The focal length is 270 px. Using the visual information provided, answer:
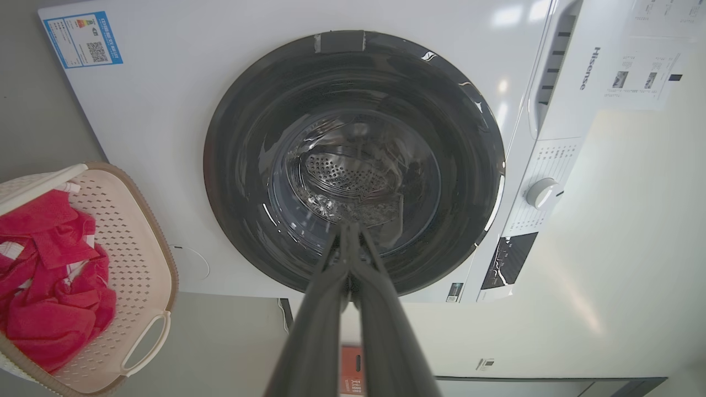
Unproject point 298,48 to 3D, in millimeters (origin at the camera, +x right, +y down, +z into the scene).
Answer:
(-79, -232, 389)

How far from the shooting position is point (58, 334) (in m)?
0.381

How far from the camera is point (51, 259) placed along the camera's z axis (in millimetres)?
400

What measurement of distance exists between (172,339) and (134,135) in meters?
0.580

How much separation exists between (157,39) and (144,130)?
0.545 ft

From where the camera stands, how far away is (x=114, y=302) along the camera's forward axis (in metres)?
0.490

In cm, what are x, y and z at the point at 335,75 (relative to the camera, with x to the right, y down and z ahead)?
(-2.7, -20.0, 40.4)

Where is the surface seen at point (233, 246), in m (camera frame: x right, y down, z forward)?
(-0.278, 0.088, 0.624)

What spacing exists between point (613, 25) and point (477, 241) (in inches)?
16.29

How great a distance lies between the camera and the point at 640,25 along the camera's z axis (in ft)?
1.312

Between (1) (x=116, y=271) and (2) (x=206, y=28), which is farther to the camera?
(1) (x=116, y=271)

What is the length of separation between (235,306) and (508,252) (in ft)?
3.269

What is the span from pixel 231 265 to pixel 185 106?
374 millimetres

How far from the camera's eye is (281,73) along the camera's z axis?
406 millimetres

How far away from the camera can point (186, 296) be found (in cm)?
80.9

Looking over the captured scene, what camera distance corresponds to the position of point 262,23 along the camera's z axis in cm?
39.6

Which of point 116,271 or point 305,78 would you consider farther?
point 116,271

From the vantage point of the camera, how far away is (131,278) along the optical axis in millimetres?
515

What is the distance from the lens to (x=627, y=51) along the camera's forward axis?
42.0 cm

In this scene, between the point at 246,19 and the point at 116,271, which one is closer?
the point at 246,19

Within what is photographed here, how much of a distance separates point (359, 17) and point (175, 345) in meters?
0.937
